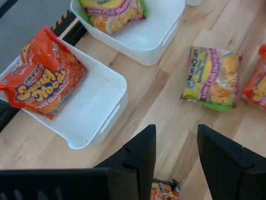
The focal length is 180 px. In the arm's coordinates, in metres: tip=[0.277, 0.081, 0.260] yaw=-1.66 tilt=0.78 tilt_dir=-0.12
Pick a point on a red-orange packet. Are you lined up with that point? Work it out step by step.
Red-orange packet: pixel (39, 75)
Where the gripper would land if lowered vertically: (162, 168)
Gap right in the picture ≈ -0.210 m
Gap up in the picture ≈ 0.140 m
Picture right, in the arm's axes = (cos(yaw), sin(yaw)) = (cos(-1.66), sin(-1.66)) = (-0.089, -0.996)
Picture up, in the arm's axes = (-sin(yaw), cos(yaw)) = (0.996, -0.089)
Move = gap right × picture right + gap up × picture up = -0.210 × (-0.089, -0.996) + 0.140 × (0.996, -0.089) = (0.158, 0.197) m
Goal = tip + move = (0.277, 0.081) + (0.158, 0.197) = (0.435, 0.278) m
Length of the move = √(0.158² + 0.197²) = 0.253 m
Lined up (within 0.02 m)? 0.253 ≥ 0.02, so no
